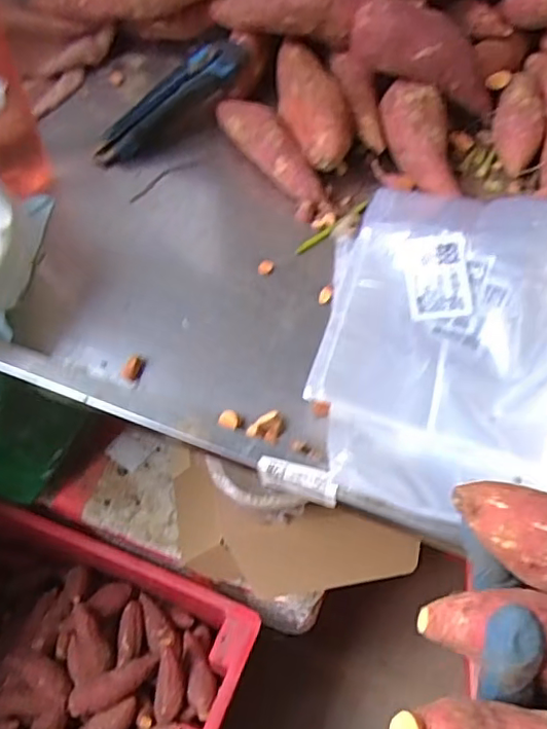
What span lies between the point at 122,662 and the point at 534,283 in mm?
722

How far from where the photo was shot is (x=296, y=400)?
1.375 feet

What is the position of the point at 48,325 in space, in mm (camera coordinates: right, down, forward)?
(-164, -26, 454)

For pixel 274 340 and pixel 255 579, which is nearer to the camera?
pixel 274 340

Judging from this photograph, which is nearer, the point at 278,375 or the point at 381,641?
the point at 278,375

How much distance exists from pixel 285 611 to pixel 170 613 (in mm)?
189

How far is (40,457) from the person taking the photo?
79.5 centimetres

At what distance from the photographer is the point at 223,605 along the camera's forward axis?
2.629ft

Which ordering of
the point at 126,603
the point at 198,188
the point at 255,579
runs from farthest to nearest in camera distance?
the point at 126,603, the point at 255,579, the point at 198,188

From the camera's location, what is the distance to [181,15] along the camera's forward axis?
0.601 m

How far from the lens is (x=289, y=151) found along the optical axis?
510 millimetres

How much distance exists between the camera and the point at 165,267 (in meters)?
0.484

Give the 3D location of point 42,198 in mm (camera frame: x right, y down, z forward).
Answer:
(-188, -131, 519)

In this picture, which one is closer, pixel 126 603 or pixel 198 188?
pixel 198 188

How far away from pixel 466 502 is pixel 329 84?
386 mm

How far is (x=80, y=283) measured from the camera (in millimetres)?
482

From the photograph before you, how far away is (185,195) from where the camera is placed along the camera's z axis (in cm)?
53.2

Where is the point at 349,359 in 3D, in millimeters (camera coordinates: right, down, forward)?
(48, -2, 403)

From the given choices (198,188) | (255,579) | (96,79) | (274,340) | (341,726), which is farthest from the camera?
(341,726)

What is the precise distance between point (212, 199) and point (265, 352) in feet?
0.530

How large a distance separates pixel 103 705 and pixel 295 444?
60.1cm

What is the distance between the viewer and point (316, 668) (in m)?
1.040

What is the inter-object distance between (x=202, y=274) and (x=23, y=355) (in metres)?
0.144
